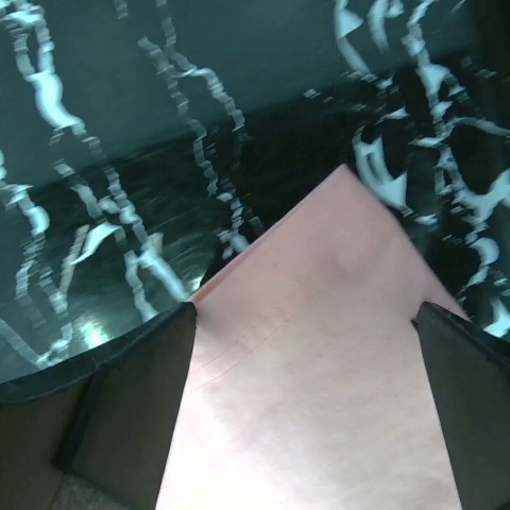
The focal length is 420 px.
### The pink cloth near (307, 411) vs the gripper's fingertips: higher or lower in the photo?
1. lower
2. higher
1.

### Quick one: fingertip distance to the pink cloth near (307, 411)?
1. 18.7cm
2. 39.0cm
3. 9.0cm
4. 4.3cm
4.

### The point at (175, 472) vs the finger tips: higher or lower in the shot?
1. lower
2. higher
1.

